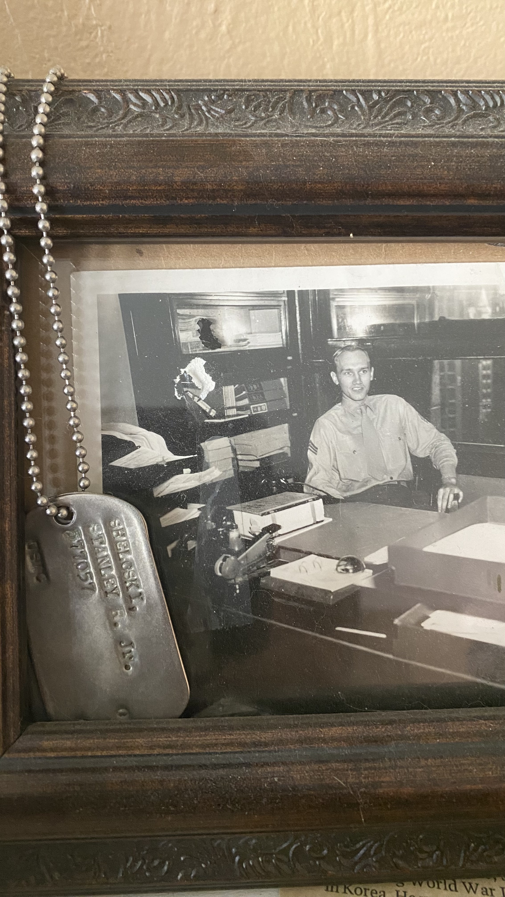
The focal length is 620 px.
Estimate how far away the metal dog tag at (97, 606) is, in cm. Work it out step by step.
Edge pixels: (65, 493), (121, 717)
Actual size ≈ 5.1 cm
Size in pixels = √((121 − 65)² + (717 − 493)²) = 231 px
Distance from the camera = focal length × actual size ÷ size in pixels = 620 × 5.1 ÷ 231 = 13.7 cm
